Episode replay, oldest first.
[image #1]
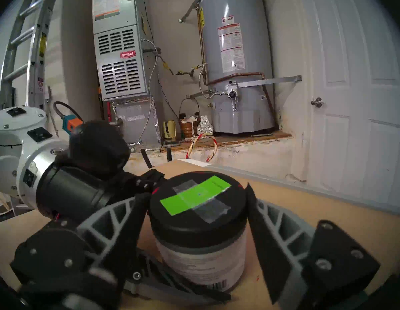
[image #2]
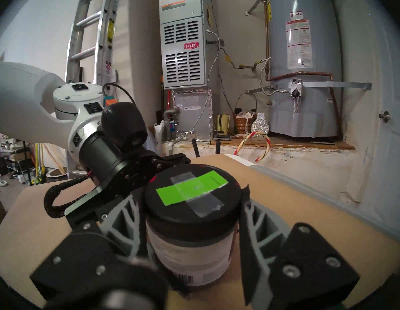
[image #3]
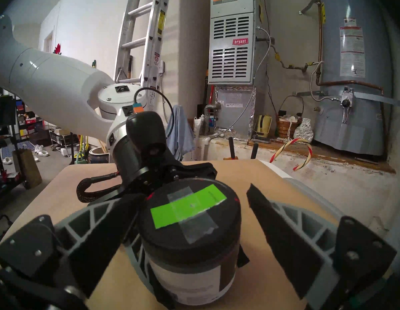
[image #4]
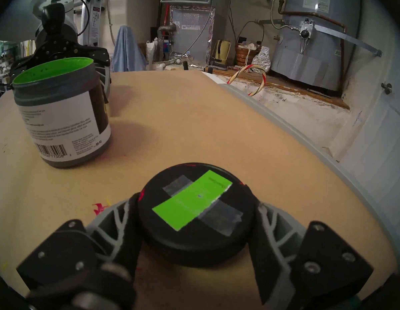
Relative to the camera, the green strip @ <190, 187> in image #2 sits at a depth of 113 mm.
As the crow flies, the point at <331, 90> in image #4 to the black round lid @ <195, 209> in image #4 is 1581 mm.
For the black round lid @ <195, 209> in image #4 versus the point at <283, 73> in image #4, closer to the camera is the black round lid @ <195, 209> in image #4.
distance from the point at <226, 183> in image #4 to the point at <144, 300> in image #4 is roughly 81 mm
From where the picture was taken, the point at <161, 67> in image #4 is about 1220 mm away.
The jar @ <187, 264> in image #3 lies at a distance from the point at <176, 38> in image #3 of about 1612 mm.
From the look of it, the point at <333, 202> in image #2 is 202 mm from the camera.
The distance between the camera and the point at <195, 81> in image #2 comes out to 1201 mm.
